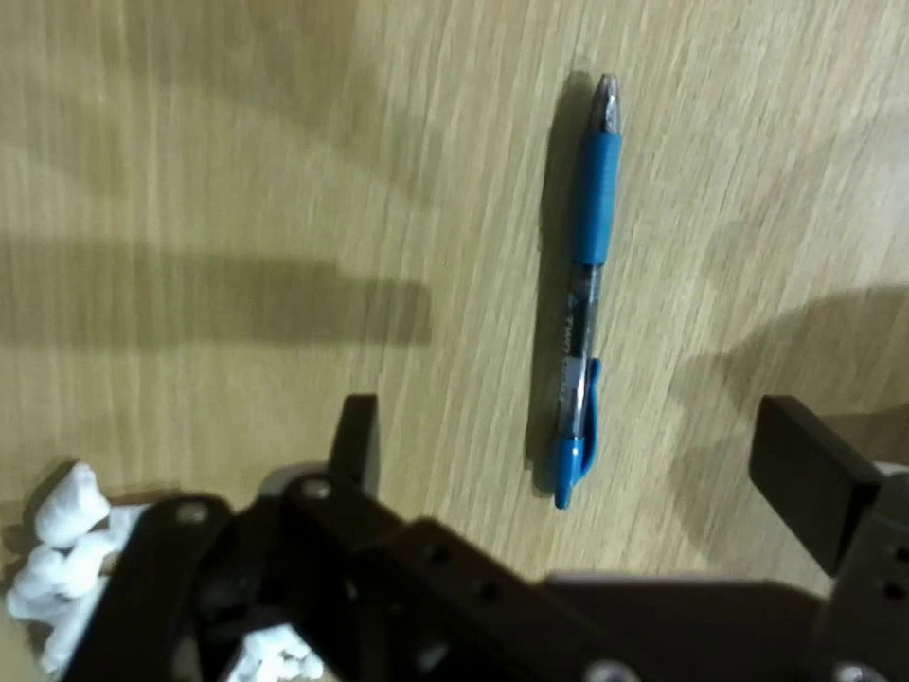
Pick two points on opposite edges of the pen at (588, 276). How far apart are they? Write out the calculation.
True span ~ 12.9 cm
Edge pixels: (572, 488), (605, 74)
Span in pixels = sqrt((605 - 572)**2 + (488 - 74)**2) = 415 px
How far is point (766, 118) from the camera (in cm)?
20.2
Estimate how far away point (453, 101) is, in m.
0.20
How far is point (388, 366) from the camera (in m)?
0.23
